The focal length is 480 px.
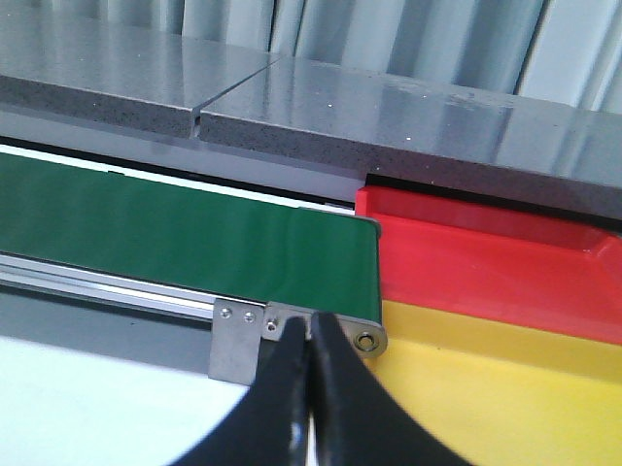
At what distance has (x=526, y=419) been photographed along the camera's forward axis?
342 millimetres

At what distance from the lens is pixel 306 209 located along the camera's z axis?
0.445 metres

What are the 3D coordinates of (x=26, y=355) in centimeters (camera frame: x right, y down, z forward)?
(-19.4, 9.2, 33.2)

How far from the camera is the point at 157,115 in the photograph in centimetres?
59.4

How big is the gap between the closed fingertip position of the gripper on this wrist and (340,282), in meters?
0.230

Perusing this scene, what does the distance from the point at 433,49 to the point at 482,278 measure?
0.875m

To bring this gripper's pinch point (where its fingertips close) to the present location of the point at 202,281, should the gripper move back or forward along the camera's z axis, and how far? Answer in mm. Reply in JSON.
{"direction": "forward", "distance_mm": 205}

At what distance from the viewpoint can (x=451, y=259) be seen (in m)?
0.540

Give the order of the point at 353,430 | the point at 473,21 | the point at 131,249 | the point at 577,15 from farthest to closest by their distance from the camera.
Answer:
the point at 473,21 > the point at 577,15 > the point at 131,249 > the point at 353,430

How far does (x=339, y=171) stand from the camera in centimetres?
60.6

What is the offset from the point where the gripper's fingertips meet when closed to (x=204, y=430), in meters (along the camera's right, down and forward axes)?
(-0.068, 0.099, 0.185)

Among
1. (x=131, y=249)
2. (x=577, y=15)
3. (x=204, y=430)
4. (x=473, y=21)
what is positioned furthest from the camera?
(x=473, y=21)

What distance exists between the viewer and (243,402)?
0.077 m

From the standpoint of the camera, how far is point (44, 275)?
1.041ft

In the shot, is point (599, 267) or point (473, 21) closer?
point (599, 267)

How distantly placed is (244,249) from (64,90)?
1.264 feet

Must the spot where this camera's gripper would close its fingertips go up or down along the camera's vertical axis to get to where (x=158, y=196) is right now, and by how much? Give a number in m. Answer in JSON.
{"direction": "up", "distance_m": 0.054}

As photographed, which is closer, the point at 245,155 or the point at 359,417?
the point at 359,417

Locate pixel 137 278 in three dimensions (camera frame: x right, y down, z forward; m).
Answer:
(-0.111, 0.037, 0.314)

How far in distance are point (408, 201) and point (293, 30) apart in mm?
766

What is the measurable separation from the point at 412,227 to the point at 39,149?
50.5 cm

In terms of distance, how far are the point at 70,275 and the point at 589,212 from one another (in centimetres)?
56.1

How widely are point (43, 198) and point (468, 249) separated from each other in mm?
444

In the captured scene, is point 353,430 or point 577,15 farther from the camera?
point 577,15

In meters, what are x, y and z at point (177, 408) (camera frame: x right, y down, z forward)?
(-0.085, 0.121, 0.313)

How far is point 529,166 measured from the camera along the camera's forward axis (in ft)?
1.922

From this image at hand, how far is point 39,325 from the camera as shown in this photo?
35.9 centimetres
